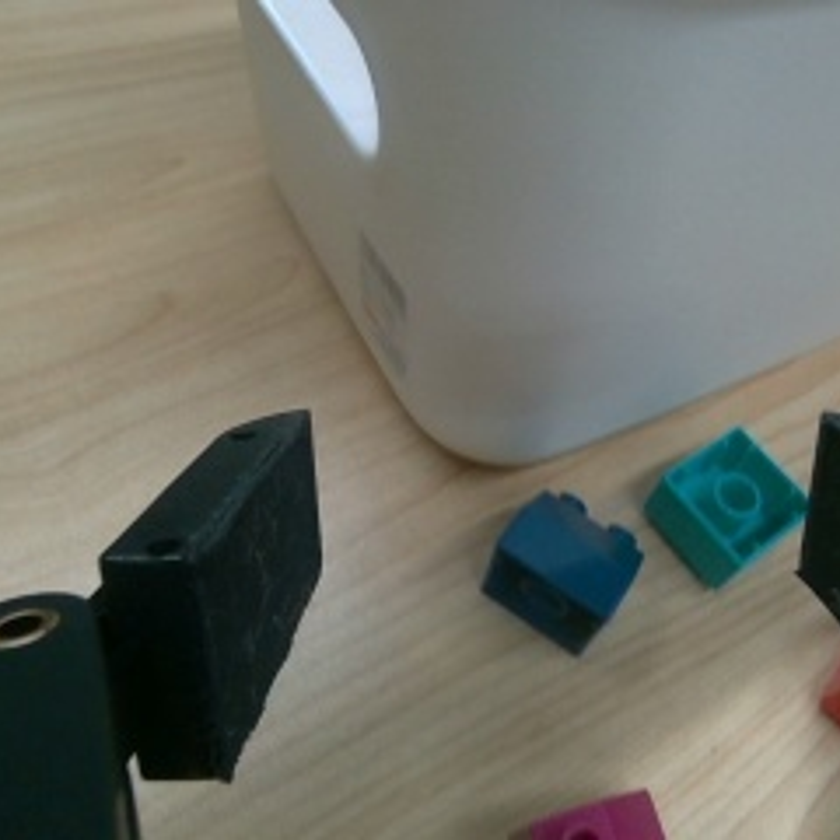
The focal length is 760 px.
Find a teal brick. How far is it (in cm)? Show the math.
Location: (726, 502)
Endpoints: (674, 547), (772, 463)
Apparent span = √((772 - 674)² + (547 - 463)²) = 129 px
Real span ≈ 3.6 cm
Depth = focal length · real span / apparent span = 760 · 3.6 / 129 = 21.2 cm
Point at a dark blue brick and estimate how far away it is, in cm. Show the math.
Location: (561, 572)
Endpoints: (505, 529), (618, 605)
Apparent span = √((618 - 505)² + (605 - 529)²) = 136 px
Real span ≈ 3.1 cm
Depth = focal length · real span / apparent span = 760 · 3.1 / 136 = 17.3 cm
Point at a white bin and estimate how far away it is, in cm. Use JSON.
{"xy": [659, 194], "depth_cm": 12.9}
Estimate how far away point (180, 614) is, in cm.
6.8
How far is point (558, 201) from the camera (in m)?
0.127
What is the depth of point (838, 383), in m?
0.262
